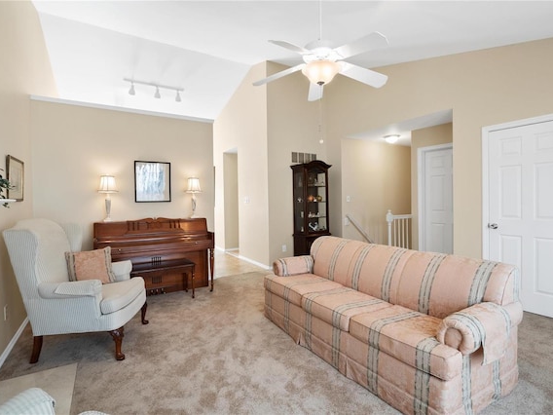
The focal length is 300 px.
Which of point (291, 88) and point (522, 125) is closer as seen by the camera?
point (522, 125)

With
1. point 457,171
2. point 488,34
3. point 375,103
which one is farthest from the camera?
point 375,103

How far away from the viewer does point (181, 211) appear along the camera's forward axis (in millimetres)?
4449

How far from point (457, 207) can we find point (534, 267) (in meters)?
0.97

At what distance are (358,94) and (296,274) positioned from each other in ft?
11.0

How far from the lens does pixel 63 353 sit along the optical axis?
2526 mm

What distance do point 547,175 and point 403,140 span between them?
298 centimetres

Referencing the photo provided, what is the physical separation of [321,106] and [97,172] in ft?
12.7

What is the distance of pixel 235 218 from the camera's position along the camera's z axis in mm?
7350

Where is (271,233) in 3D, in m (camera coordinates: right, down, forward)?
(-0.09, 0.44, 5.17)

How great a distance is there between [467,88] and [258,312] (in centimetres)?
356

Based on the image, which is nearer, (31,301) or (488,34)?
(31,301)

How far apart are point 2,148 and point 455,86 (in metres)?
4.70

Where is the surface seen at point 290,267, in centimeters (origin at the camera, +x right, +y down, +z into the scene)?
(15, 61, 307)

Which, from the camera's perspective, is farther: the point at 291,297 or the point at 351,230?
the point at 351,230

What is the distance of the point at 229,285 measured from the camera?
437 centimetres

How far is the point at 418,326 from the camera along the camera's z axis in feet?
5.91

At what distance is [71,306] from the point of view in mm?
2343

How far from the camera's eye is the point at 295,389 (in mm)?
1950

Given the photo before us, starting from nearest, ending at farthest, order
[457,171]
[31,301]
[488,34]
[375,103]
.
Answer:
[31,301] → [488,34] → [457,171] → [375,103]

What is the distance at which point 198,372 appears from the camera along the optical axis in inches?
85.7

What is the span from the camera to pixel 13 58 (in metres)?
2.89

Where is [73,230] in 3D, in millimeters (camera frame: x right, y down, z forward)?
(-2184, 247, 3307)
